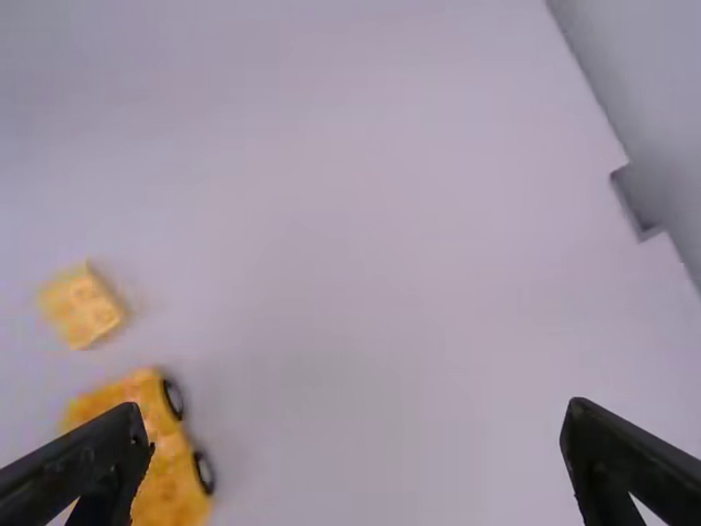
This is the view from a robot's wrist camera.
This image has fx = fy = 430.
Tell me how far into the scene the spot at 119,50 sits, measured from the camera. In m, please.
=> 0.295 m from the camera.
How far does the camera sit from the spot at 231,279? In m, please.
=> 0.289 m from the camera.
Distance, the spot at 337,71 to the spot at 231,279? In m, please.
=> ~0.177 m
